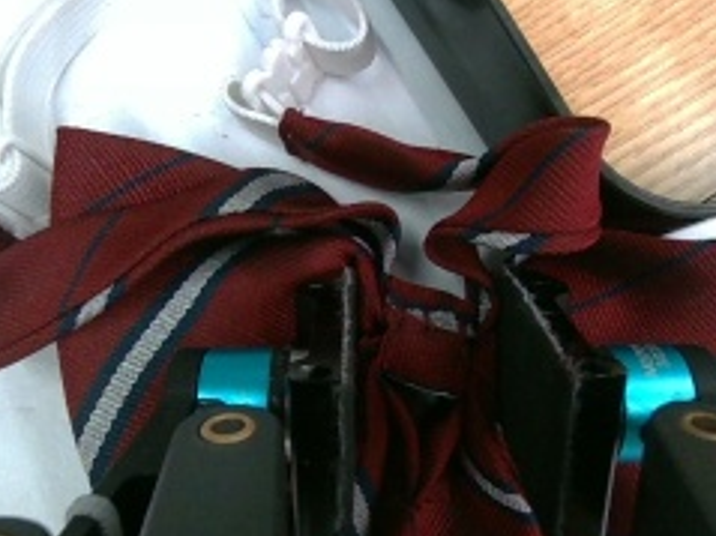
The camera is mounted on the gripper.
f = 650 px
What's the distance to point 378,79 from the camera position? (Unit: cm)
About 12.2 centimetres.
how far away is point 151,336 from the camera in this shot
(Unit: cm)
About 8.6 centimetres.
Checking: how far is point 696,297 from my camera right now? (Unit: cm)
About 8.3 centimetres.
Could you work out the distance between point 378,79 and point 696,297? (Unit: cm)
About 6.7 centimetres.
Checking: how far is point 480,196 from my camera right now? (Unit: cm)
About 8.6 centimetres.
